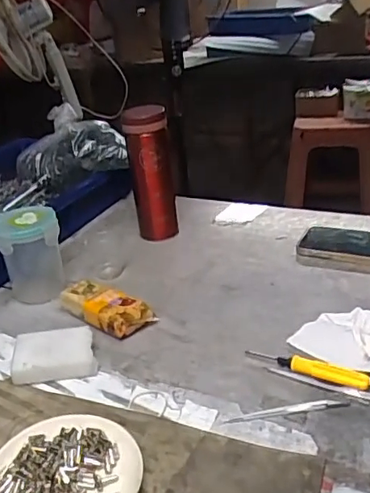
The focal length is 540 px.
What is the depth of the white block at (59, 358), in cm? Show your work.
Opposite edges: (10, 372), (97, 361)
Physical size ≈ 9.1 cm
Size in the image = √((97 − 10)² + (372 − 361)²) = 88 px
Depth = focal length × physical size / size in the image = 540 × 9.1 / 88 = 55.8 cm
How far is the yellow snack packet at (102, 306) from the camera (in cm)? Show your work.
Opposite edges: (67, 286), (144, 326)
Physical size ≈ 10.2 cm
Size in the image = √((144 − 67)² + (326 − 286)²) = 87 px
Depth = focal length × physical size / size in the image = 540 × 10.2 / 87 = 63.3 cm
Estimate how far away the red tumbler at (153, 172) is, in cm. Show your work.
Opposite edges: (142, 105), (157, 241)
Physical size ≈ 19.4 cm
Size in the image = √((157 − 142)² + (241 − 105)²) = 137 px
Depth = focal length × physical size / size in the image = 540 × 19.4 / 137 = 76.5 cm
